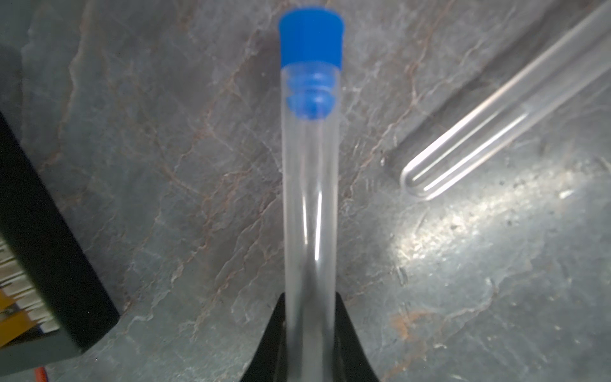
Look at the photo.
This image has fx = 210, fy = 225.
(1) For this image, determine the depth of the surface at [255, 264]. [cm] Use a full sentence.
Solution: The distance between the lens and the surface at [255, 264] is 9.7 cm.
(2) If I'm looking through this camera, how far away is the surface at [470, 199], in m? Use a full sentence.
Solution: The range from the camera to the surface at [470, 199] is 0.080 m.
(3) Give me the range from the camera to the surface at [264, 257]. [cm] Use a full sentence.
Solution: In this image, the depth of the surface at [264, 257] is roughly 9.5 cm.
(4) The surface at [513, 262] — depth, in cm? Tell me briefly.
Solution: The surface at [513, 262] sits 8.3 cm from the camera.
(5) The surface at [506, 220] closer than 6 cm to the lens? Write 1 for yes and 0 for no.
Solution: 0
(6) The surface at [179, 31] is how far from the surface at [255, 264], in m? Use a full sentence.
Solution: The distance of the surface at [255, 264] from the surface at [179, 31] is about 0.092 m.
